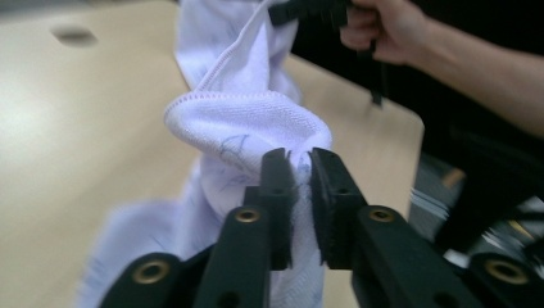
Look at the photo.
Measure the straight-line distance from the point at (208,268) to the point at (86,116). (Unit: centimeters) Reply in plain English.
Roughly 32.2 centimetres in a straight line.
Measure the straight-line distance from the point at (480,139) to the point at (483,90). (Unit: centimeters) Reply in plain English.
Roughly 11.8 centimetres in a straight line.
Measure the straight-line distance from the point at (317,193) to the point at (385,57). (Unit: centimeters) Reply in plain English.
Roughly 32.3 centimetres in a straight line.
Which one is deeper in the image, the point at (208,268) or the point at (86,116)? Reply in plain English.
My answer is the point at (86,116).
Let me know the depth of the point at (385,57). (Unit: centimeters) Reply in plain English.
35.2 centimetres from the camera.
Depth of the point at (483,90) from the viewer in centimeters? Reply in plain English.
The camera is 34.2 centimetres from the point at (483,90).
